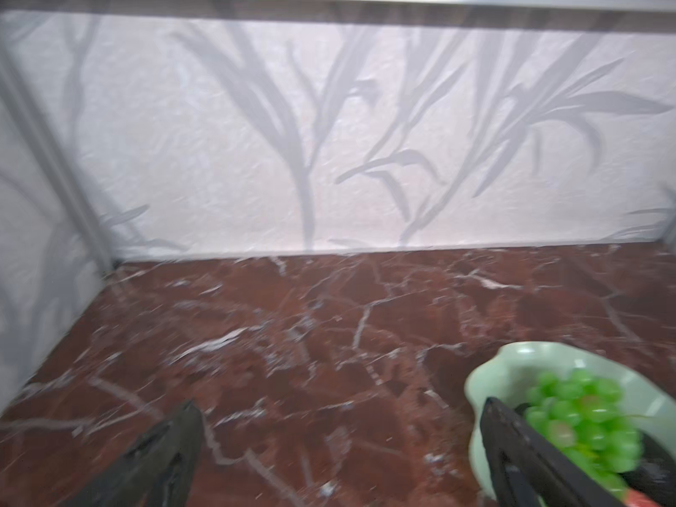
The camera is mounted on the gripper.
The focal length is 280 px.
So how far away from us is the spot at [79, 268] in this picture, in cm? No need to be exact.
52 cm
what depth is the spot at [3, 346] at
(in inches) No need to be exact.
15 in
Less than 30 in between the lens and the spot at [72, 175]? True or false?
true
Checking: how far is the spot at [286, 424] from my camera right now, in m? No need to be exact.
0.32 m
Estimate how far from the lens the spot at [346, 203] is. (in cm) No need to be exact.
56 cm
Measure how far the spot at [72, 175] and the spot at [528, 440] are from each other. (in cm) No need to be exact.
66 cm
